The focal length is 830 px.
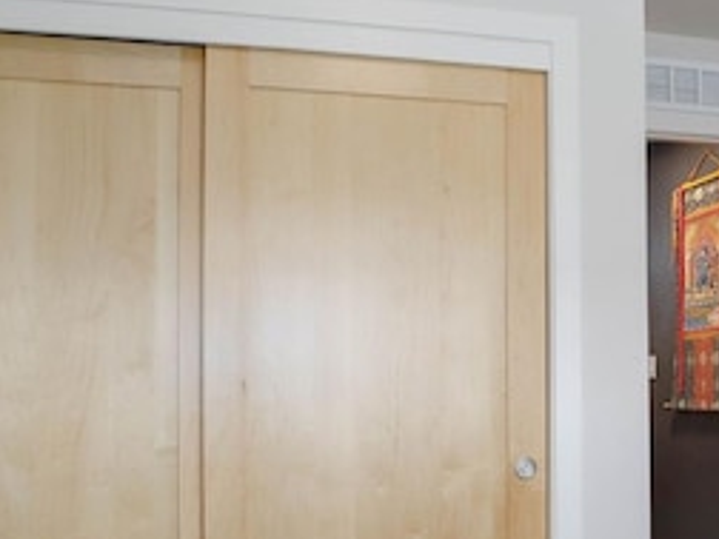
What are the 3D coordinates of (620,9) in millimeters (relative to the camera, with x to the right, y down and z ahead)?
(724, -703, 2291)

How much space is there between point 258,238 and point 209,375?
362mm

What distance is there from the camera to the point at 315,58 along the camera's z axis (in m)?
2.25

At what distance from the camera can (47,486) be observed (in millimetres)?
2118

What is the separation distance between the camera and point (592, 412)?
2.16 m

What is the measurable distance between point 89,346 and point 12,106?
60 centimetres

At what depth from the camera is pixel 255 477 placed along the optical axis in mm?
2119

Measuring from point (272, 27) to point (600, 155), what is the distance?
0.90m

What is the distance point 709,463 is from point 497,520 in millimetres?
2058

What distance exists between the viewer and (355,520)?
2.13 meters

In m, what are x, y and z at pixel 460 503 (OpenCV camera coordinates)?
(0.27, 0.62, 2.15)

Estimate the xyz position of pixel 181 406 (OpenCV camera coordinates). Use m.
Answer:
(-0.43, 0.35, 2.16)

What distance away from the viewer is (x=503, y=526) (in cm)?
215

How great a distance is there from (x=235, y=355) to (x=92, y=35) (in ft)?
2.71

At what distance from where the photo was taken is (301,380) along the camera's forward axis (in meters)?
2.16

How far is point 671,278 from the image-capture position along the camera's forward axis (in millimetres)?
4144

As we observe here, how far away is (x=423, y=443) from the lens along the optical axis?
2161 mm

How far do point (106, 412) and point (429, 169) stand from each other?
3.32 feet
